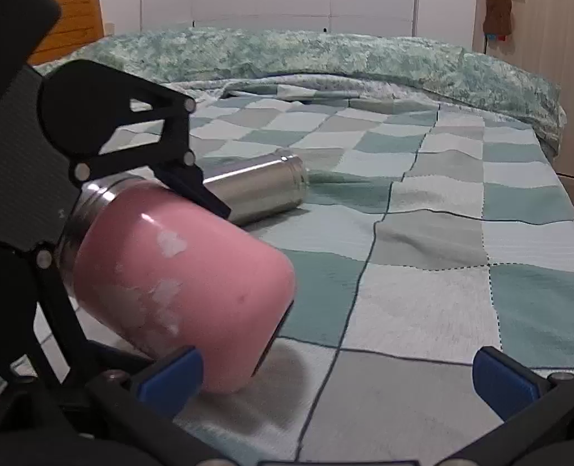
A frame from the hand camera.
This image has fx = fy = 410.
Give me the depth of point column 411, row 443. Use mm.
176
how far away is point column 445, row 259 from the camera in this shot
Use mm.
319
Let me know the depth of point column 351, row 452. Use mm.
177
